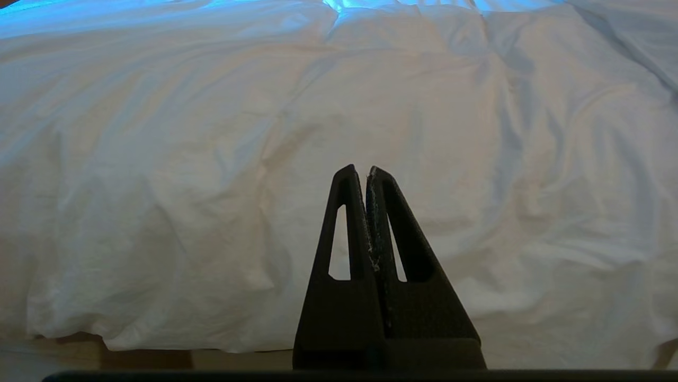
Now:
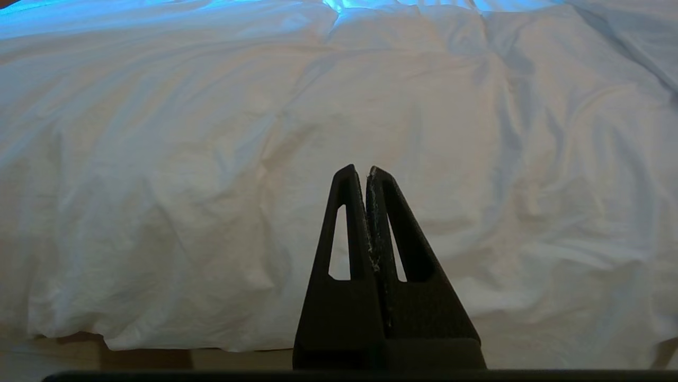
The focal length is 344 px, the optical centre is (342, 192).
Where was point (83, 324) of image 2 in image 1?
[81, 325]
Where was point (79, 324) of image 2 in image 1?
[78, 324]
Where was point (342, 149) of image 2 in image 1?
[342, 149]
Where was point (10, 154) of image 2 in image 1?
[9, 154]
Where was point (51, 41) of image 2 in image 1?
[50, 41]
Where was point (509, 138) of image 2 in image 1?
[509, 138]
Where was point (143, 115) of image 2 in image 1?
[143, 115]
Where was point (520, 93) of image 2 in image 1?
[521, 93]
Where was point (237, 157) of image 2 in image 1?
[236, 157]
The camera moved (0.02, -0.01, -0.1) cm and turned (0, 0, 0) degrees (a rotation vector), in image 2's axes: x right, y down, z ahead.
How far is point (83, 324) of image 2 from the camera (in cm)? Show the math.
Match in image 1: (81, 325)
Lens distortion: small
With the camera's turn undone = (81, 325) rotated by (0, 0, 0) degrees = (81, 325)
Disparity in x = 81 - 83 = -2 px, too small to triangulate
Depth: about 47.8 cm
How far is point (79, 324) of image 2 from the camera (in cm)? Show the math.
Match in image 1: (78, 324)
Lens distortion: small
With the camera's turn undone = (78, 324) rotated by (0, 0, 0) degrees = (78, 324)
Disparity in x = 78 - 79 = -1 px, too small to triangulate
Depth: about 47.8 cm
